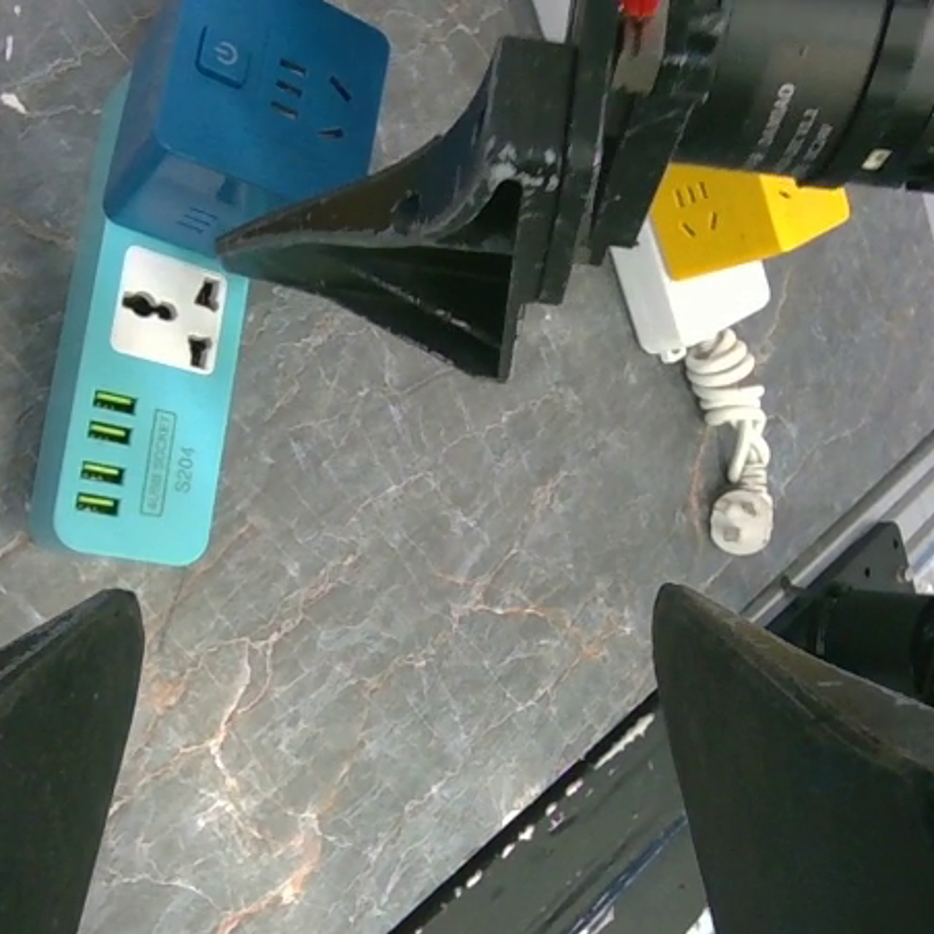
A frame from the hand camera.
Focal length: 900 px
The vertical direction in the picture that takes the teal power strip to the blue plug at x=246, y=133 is up.
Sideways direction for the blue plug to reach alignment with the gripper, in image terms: right.
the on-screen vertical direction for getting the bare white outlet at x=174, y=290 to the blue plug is up
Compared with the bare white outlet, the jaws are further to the right in the image.
